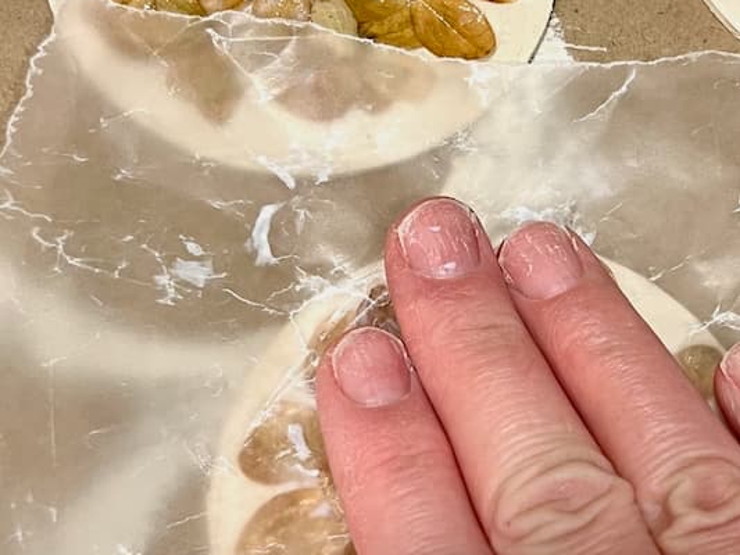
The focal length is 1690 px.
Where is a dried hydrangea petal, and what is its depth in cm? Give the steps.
Location: (296, 536)
Opposite edges: (242, 533), (349, 540)
Size in pixels = √((349 − 242)² + (540 − 533)²) = 107 px
Actual size ≈ 1.4 cm
Distance from the camera = focal length × actual size / size in pixels = 1690 × 1.4 / 107 = 22.1 cm
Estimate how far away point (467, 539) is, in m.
0.201
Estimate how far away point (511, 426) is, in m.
0.203
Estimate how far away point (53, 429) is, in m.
0.232
